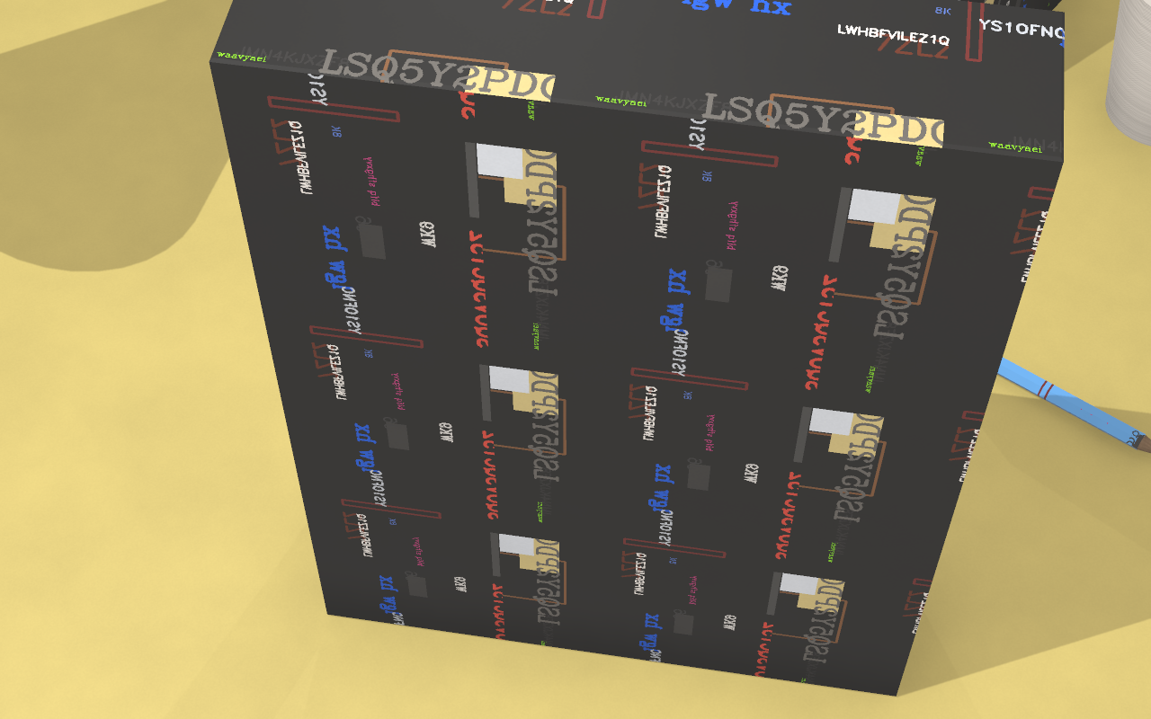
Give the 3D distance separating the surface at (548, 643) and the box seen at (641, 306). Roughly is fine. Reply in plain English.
About 21 centimeters, straight-line.
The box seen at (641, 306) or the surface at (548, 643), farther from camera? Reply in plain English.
I think the surface at (548, 643).
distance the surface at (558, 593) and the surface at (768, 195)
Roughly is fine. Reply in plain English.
Approximately 23 centimeters.
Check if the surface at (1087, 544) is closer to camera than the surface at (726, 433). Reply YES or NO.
NO.
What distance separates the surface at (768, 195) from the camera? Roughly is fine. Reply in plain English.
The depth is 48 centimeters.
